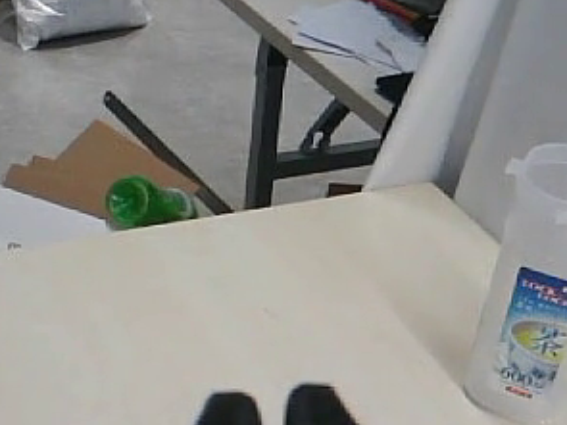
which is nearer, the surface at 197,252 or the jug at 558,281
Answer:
The jug at 558,281.
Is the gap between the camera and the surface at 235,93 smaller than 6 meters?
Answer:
Yes.
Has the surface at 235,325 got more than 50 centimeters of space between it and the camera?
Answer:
Yes.
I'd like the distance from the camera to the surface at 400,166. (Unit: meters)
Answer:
0.92 meters.
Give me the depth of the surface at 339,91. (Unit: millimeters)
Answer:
1183 millimeters.
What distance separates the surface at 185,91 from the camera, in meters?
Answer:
3.24 meters.
